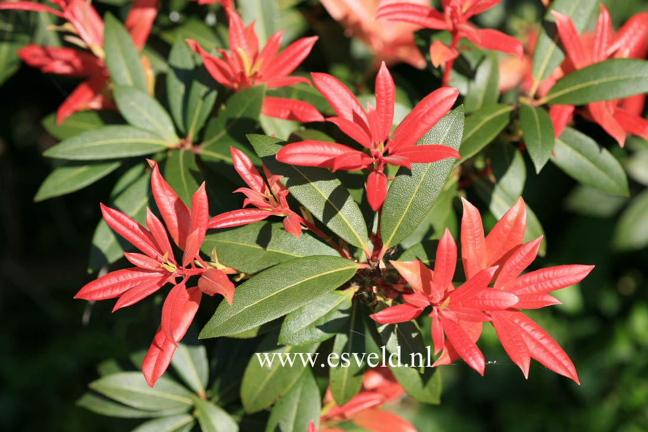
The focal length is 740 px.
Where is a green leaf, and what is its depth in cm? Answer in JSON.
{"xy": [279, 292], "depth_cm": 39.9}
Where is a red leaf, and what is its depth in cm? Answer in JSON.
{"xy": [168, 345], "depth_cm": 40.0}
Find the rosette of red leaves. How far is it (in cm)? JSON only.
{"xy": [162, 267], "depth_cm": 41.2}
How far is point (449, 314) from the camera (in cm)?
39.3
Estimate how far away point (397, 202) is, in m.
0.422
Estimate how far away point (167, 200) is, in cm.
41.2
